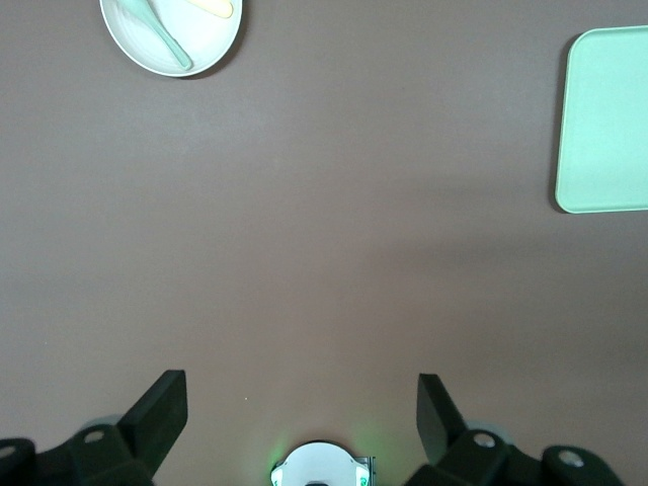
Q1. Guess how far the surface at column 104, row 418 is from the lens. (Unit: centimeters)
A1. 73.6 cm

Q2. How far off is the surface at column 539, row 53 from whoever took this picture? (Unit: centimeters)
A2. 57.0 cm

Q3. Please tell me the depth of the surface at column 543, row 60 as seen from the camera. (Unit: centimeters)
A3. 57.2 cm

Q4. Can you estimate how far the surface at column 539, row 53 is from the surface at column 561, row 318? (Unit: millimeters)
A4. 429 mm

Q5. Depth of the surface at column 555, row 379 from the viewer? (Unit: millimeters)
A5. 699 mm

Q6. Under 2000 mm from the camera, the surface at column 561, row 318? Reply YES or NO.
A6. YES

